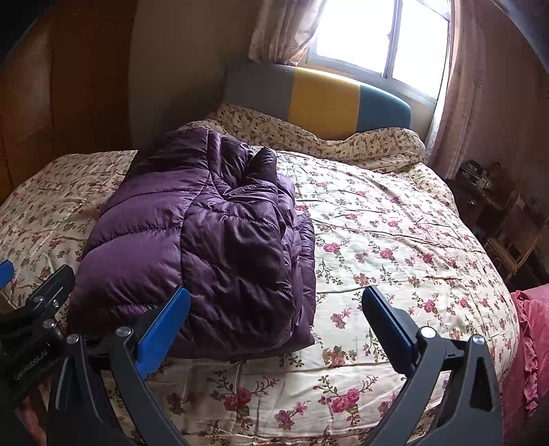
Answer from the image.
(1) whether the jacket at pixel (206, 247) is farther from the viewer than point (202, 105)
A. No
B. Yes
Solution: A
(2) Camera distance of the cover at pixel (395, 240)?
A. 0.355 m
B. 0.123 m
C. 0.072 m
D. 0.209 m
Solution: A
(3) Find the distance between point (101, 182) and the camera.
A. 1.509 m
B. 0.369 m
C. 0.746 m
Solution: B
(4) Can you estimate how far the jacket at pixel (206, 247) is from point (101, 182)?
A. 0.446 m
B. 0.756 m
Solution: A
